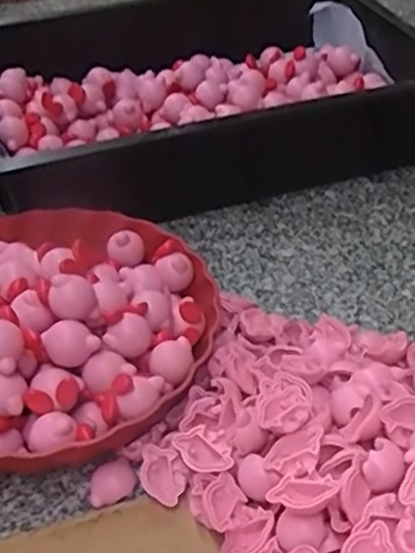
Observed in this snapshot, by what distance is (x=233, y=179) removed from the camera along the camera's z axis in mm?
629

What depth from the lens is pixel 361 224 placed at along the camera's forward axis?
2.036ft

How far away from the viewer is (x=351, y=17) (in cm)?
77.3

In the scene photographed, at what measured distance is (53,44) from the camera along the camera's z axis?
77.0cm

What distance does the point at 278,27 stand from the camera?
87.0 centimetres

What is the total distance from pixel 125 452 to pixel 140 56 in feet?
1.780

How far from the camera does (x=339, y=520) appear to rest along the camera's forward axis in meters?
0.345

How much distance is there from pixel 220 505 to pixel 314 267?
0.260m

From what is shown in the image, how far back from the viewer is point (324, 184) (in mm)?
664

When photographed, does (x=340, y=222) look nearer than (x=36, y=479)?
No

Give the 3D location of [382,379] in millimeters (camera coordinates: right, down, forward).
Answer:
(105, 62, 407)

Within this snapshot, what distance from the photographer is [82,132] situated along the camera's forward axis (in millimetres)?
703

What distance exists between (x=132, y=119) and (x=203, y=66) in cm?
12.6

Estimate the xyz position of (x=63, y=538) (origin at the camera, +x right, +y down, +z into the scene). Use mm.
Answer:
(-83, 150, 383)

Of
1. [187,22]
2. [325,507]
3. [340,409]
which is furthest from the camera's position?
[187,22]

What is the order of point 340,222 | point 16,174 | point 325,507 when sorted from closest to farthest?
1. point 325,507
2. point 16,174
3. point 340,222

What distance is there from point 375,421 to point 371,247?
253 millimetres

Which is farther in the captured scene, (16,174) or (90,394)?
(16,174)

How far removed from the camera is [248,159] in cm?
61.8

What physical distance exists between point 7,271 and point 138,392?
13.4 centimetres

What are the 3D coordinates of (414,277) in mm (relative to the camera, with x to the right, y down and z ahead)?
(169, 1, 561)

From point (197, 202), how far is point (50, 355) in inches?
10.18

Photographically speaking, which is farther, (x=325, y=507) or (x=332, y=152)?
(x=332, y=152)
